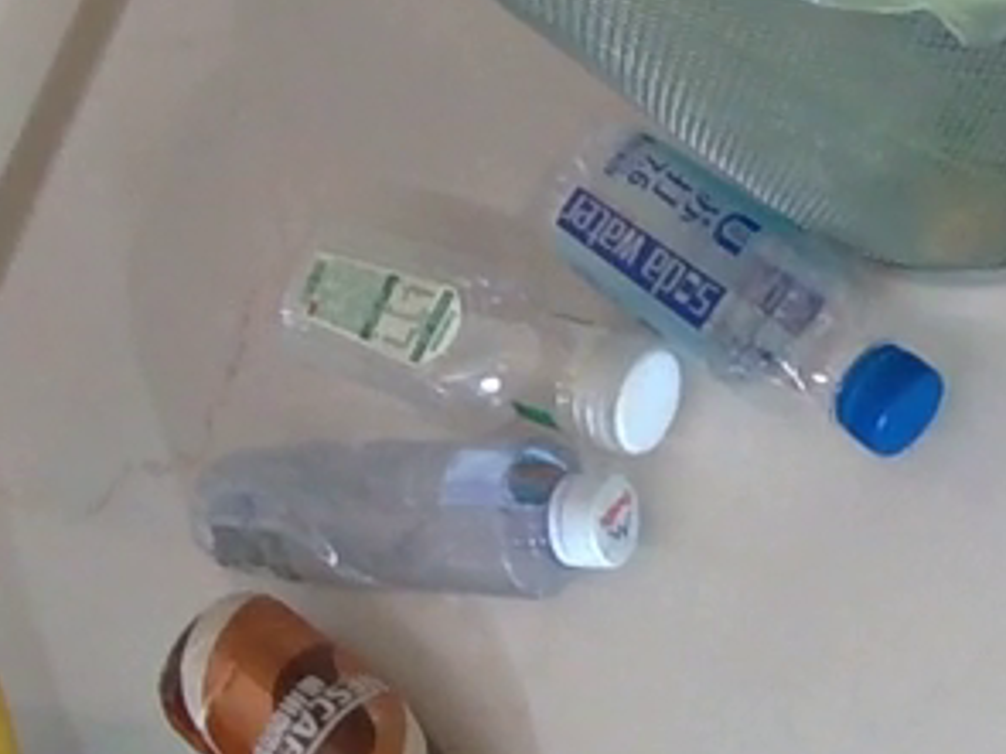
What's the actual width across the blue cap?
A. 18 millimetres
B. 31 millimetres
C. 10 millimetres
B

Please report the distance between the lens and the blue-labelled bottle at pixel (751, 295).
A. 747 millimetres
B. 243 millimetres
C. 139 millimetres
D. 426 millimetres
D

